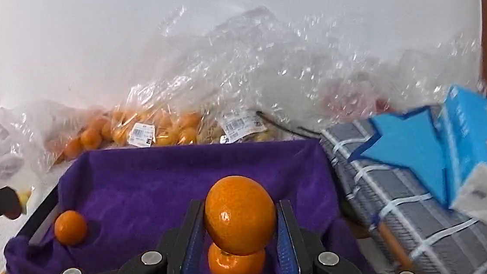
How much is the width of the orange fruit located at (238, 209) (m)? Around 0.029 m.
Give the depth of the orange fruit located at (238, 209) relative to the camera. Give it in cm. Around 10.3 cm.
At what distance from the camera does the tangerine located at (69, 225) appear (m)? Around 0.233 m.
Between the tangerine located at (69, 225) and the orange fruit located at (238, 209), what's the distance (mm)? Around 231 mm.
